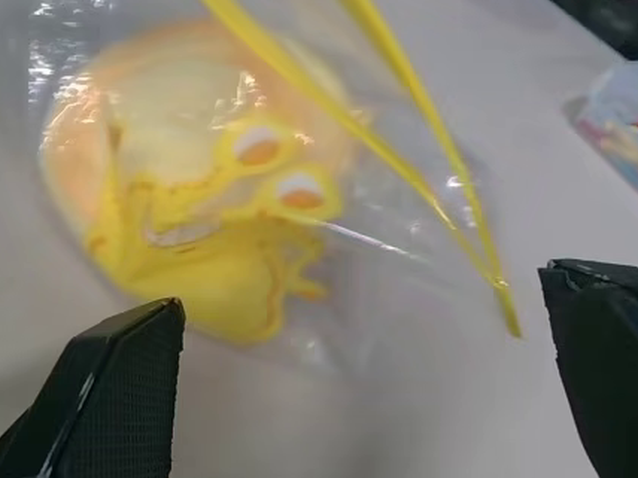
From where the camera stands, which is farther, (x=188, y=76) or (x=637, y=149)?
(x=637, y=149)

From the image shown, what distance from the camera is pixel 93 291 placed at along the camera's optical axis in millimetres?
175

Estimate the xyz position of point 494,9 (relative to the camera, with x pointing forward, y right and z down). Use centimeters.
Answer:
(47.5, 14.2, -18.6)

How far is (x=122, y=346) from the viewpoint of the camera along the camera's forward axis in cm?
7.8

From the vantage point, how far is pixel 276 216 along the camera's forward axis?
0.160m

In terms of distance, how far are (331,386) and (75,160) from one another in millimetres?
103

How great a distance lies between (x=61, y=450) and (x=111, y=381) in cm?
1.3

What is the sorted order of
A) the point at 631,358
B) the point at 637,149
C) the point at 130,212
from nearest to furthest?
the point at 631,358 < the point at 130,212 < the point at 637,149

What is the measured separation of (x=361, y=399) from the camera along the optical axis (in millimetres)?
185

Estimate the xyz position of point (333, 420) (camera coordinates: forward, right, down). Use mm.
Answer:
(177, 5, 56)

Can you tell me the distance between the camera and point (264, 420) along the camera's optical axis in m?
0.168

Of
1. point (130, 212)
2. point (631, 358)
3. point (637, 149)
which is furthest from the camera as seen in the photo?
point (637, 149)

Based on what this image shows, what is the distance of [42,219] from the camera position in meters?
0.184

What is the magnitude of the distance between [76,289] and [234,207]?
0.057 m

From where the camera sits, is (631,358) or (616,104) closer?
(631,358)

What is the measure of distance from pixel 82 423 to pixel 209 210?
0.098 metres

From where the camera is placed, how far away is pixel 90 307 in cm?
17.0

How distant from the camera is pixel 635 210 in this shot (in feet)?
1.141

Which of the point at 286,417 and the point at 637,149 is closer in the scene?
the point at 286,417

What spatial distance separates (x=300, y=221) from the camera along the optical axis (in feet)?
0.530

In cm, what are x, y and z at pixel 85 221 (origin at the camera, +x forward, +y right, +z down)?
(16.5, -6.6, -0.5)

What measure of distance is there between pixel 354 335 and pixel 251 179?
0.071 m

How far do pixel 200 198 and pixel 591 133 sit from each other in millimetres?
315
